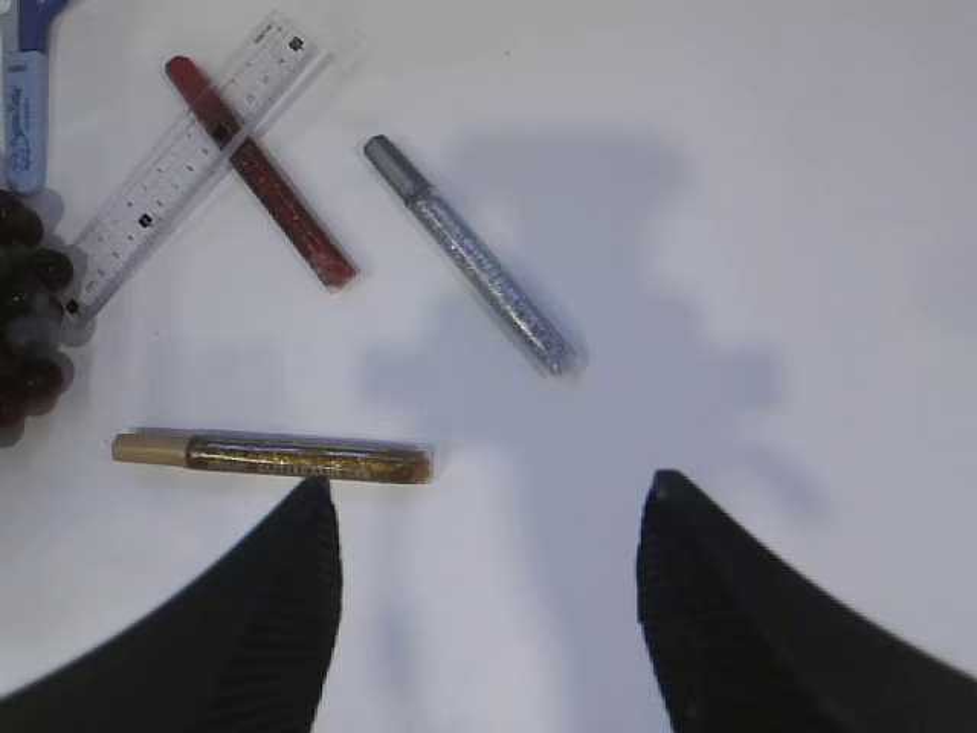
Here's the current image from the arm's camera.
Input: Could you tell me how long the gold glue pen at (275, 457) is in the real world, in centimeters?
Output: Maybe 13.1 cm.
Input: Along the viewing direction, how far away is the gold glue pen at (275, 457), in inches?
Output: It's about 11.8 in away.
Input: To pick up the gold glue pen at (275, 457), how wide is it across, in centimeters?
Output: Something like 1.7 cm.
